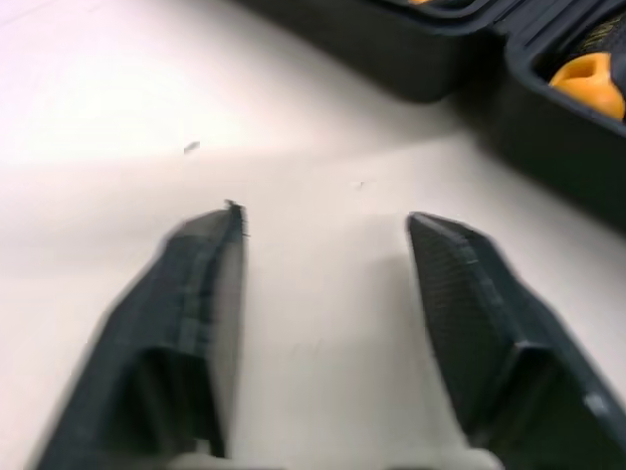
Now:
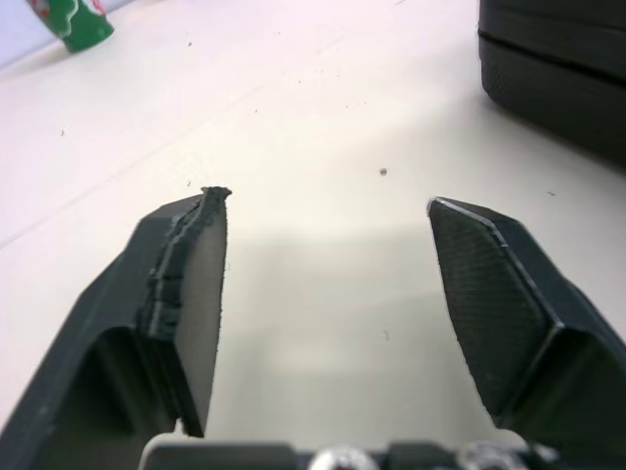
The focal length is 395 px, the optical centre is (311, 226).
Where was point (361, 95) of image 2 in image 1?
[134, 31]
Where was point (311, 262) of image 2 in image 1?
[35, 243]
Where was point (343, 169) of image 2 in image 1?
[97, 126]
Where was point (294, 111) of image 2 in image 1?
[58, 44]
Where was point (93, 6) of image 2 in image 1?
out of view
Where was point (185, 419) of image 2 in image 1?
on the gripper
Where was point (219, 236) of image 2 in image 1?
on the gripper
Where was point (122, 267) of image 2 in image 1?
on the gripper
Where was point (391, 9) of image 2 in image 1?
out of view
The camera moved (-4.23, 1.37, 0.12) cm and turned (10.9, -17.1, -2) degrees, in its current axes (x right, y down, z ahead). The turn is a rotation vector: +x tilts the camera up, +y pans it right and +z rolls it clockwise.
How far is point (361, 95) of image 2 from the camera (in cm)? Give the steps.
In image 1: (134, 31)
Lens distortion: small
With the camera's turn undone = (134, 31) rotated by (-10.9, 17.1, 2) degrees = (274, 125)
Disparity in x = 274 - 361 = -87 px
Pixels from centre = 274 - 311 = -37 px
Depth = (focal length * move right - pixels from centre * move ahead) / disparity = (395 * (-4.23) - (-37) * 0.12) / (-87) = (-1670.85 - (-4.44)) / (-87) = -1666.41 / (-87) = 19.2 cm
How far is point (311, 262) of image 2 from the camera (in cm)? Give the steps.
In image 1: (35, 243)
Lens distortion: small
With the camera's turn undone = (35, 243) rotated by (-10.9, 17.1, 2) degrees = (179, 306)
Disparity in x = 179 - 311 = -132 px
Pixels from centre = 179 - 311 = -132 px
Depth = (focal length * move right - pixels from centre * move ahead) / disparity = (395 * (-4.23) - (-132) * 0.12) / (-132) = (-1670.85 - (-15.84)) / (-132) = -1655.01 / (-132) = 12.5 cm
